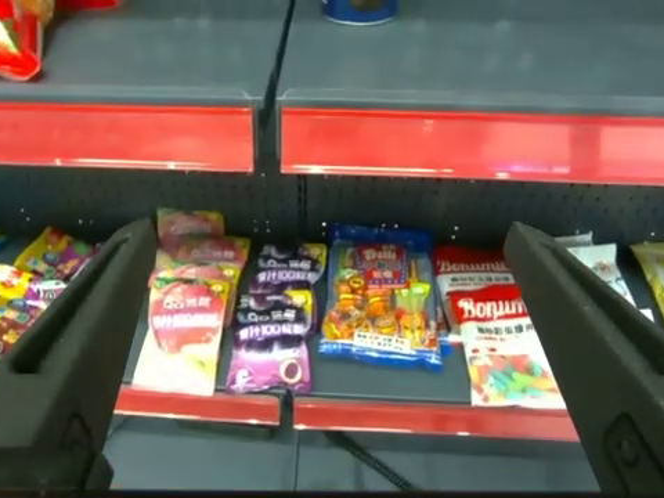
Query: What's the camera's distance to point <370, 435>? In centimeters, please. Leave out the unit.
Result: 93.6
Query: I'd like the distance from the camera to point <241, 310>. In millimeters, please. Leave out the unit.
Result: 652
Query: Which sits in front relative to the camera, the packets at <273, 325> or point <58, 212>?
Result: packets at <273, 325>
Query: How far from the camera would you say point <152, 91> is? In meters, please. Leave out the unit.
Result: 0.282
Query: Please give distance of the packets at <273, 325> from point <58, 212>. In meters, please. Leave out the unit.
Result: 0.431
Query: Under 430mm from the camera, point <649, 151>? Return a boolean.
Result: true
